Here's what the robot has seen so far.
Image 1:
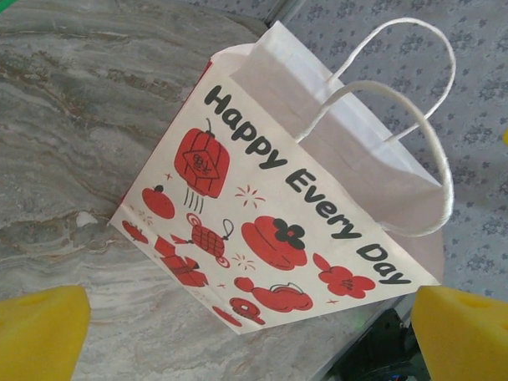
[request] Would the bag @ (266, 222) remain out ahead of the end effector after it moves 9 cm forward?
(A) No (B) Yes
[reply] (B)
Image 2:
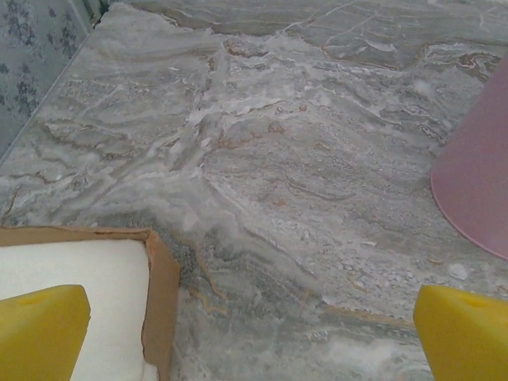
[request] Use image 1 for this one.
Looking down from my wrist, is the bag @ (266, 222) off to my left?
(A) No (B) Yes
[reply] (A)
